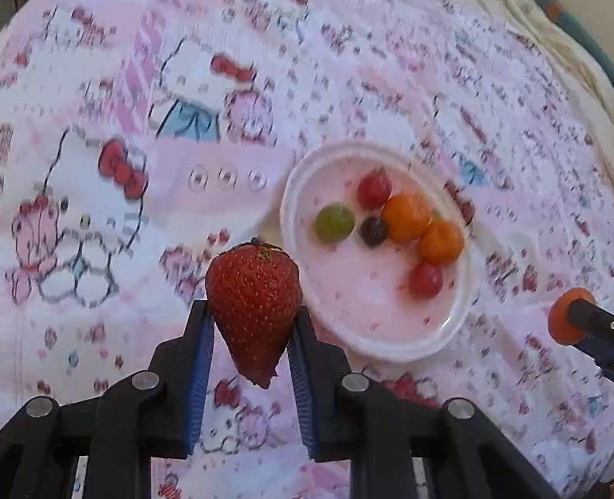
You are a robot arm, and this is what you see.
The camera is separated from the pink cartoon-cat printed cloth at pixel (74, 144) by 20.3 centimetres.
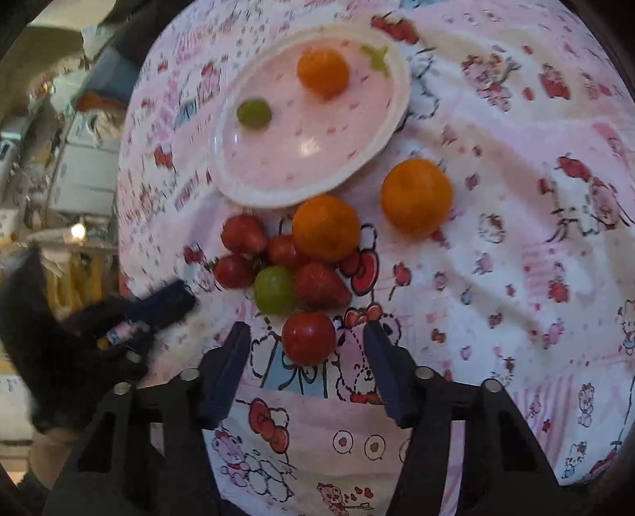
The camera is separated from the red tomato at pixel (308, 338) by 13.3 centimetres.
